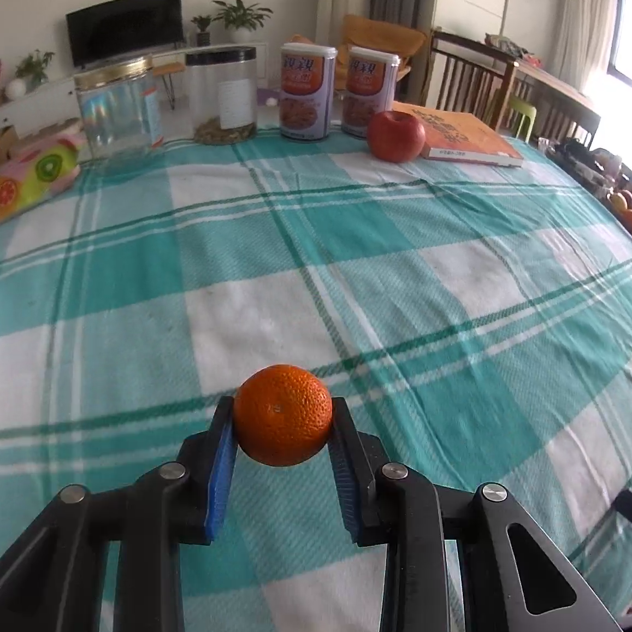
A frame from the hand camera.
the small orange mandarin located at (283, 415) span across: 3 cm
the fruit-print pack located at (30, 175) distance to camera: 27 cm
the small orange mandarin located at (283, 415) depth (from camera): 10 cm
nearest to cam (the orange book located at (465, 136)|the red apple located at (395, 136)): the red apple
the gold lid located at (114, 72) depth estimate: 24 cm
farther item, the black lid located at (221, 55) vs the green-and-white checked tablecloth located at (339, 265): the black lid
